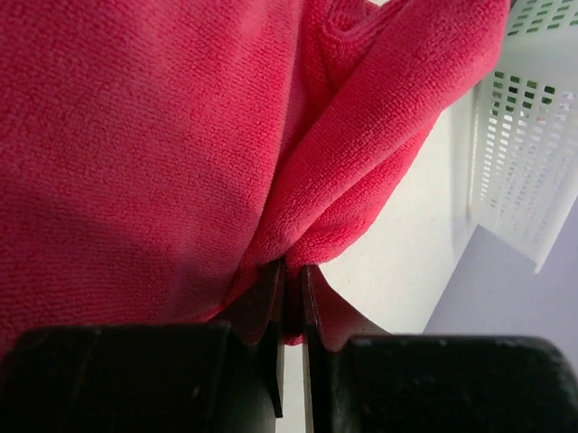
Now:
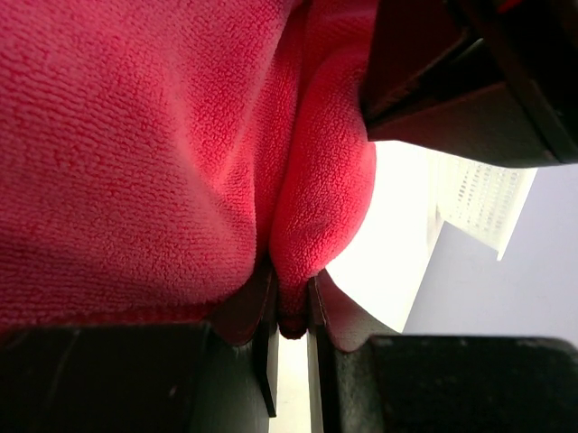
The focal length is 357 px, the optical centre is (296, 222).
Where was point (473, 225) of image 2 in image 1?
[507, 232]
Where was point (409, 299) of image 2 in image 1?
[428, 306]
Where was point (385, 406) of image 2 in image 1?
on the gripper
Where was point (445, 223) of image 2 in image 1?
[478, 226]
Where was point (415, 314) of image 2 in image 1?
[435, 322]
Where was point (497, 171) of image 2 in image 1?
[539, 172]
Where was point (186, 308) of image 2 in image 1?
moved
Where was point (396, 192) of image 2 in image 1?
[405, 190]
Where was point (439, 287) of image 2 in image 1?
[465, 295]
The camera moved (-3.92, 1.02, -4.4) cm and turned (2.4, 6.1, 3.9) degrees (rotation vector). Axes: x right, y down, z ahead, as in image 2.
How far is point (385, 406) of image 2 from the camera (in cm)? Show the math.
Match in image 1: it moves with the camera, so can't triangulate
Estimated depth: about 3.4 cm
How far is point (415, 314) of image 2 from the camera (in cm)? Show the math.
Match in image 1: (435, 322)
Lens distortion: small
With the camera's turn undone = (435, 322) rotated by (-2.4, -6.1, -3.9) degrees = (401, 326)
Disparity in x = 401 - 415 = -14 px
Pixels from centre = 401 - 296 = 105 px
Depth = (focal length * move right - pixels from centre * move ahead) / disparity = (357 * (-3.92) - 105 * (-4.4)) / (-14) = (-1399.44 - (-462)) / (-14) = -937.44 / (-14) = 67.0 cm
